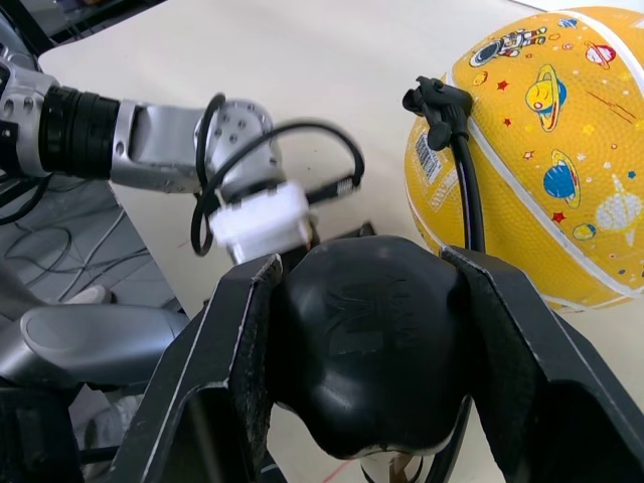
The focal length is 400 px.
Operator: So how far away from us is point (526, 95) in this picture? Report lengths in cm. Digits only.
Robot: 18.0
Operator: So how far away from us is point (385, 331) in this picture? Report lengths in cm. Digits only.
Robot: 7.2
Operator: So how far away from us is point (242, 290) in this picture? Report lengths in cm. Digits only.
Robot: 7.5
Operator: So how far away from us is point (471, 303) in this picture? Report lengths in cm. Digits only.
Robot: 7.9
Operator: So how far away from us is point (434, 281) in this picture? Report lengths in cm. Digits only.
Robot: 7.8
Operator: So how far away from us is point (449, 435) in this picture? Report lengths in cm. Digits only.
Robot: 7.1
